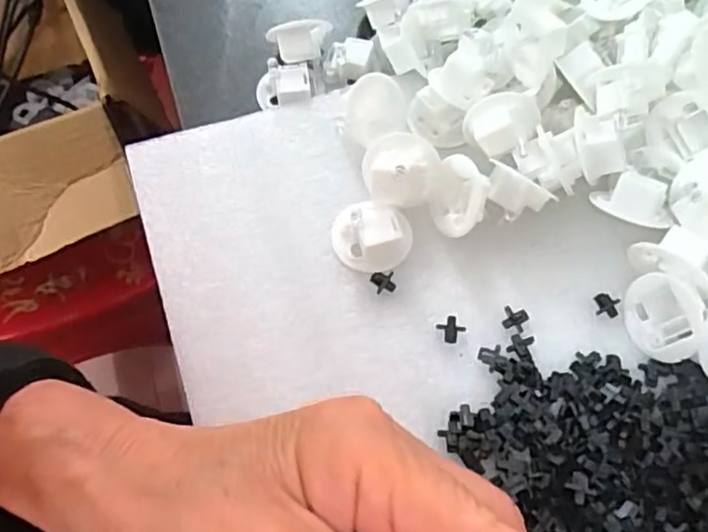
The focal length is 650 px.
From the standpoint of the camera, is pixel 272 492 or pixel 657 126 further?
pixel 657 126

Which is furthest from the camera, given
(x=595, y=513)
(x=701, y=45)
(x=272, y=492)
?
(x=701, y=45)

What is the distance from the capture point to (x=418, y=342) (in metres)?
0.25

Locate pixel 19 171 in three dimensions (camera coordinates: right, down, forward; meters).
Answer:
(-0.261, -0.074, 0.509)

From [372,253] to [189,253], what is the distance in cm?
7.6

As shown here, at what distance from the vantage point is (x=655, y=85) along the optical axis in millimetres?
248

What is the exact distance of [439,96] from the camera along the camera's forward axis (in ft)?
0.92

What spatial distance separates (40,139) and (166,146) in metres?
0.27

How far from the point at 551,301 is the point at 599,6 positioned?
0.13 m

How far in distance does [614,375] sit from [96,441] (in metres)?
0.18

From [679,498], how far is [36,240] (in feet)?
1.53

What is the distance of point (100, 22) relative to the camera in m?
0.66

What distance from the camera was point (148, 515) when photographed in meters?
0.17

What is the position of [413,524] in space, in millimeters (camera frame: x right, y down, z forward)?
(15, 65, 166)

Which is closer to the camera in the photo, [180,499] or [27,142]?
[180,499]

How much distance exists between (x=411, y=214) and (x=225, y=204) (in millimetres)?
81

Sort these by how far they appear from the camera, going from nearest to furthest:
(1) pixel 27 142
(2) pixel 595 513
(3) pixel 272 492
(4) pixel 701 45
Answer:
(3) pixel 272 492
(2) pixel 595 513
(4) pixel 701 45
(1) pixel 27 142

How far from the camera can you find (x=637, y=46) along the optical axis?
267mm

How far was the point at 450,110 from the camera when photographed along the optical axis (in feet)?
0.92

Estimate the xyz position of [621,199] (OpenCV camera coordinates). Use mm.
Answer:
(106, -27, 252)

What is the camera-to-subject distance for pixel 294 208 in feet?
0.91

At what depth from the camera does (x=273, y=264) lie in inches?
10.44

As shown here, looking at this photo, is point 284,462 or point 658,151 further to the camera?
point 658,151
